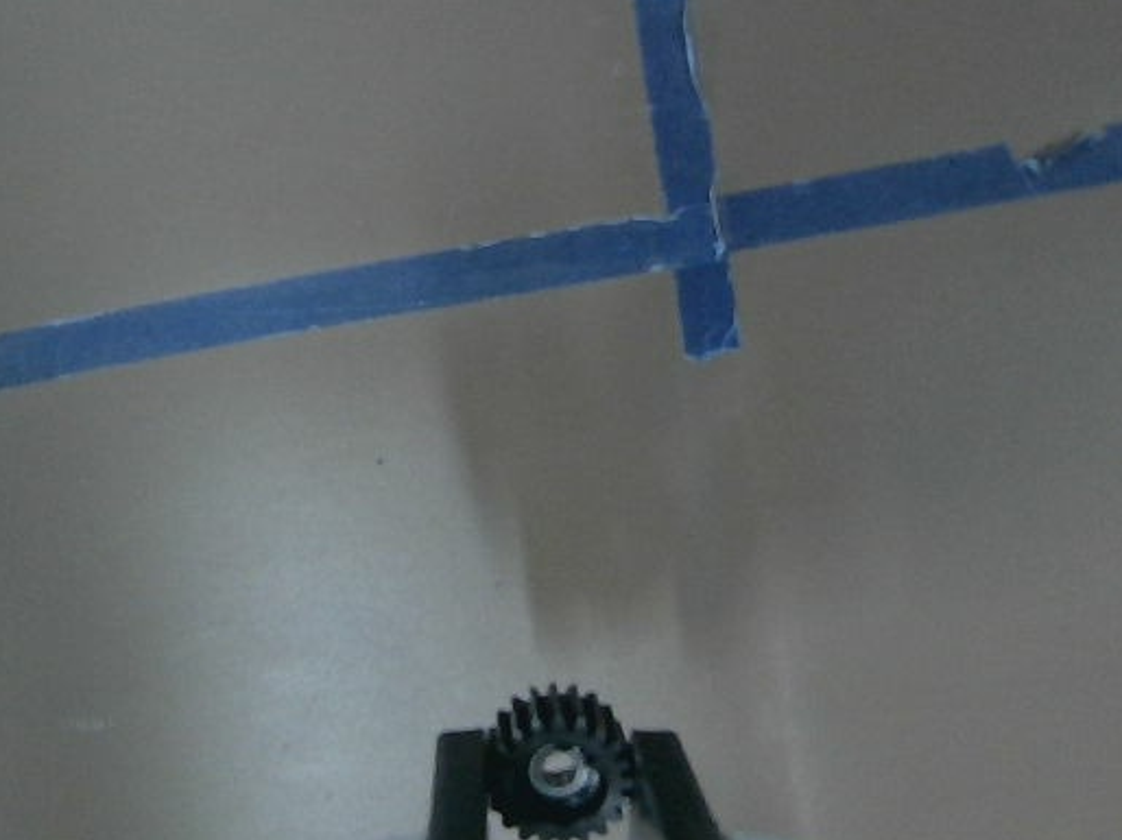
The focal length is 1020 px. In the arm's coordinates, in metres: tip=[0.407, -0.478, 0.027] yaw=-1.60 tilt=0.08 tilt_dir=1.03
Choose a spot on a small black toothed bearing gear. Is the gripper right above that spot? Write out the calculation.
Small black toothed bearing gear: pixel (559, 773)
Where the gripper would land: (557, 795)
Offset right in the image ~ 0.001 m
Offset up in the image ~ 0.009 m
Image right, in the arm's axes = (cos(yaw), sin(yaw)) = (cos(-1.60), sin(-1.60)) = (-0.029, -1.000)
Image up, in the arm's axes = (-sin(yaw), cos(yaw)) = (1.000, -0.029)
Move = offset right * image right + offset up * image up = 0.001 * (-0.029, -1.000) + 0.009 * (1.000, -0.029) = (0.009, -0.001) m
New position = tip + move = (0.407, -0.478) + (0.009, -0.001) = (0.416, -0.479) m
Length of the move = sqrt(0.009**2 + (-0.001)**2) = 0.009 m
Lined up (within 0.02 m)? 0.009 < 0.02, so yes
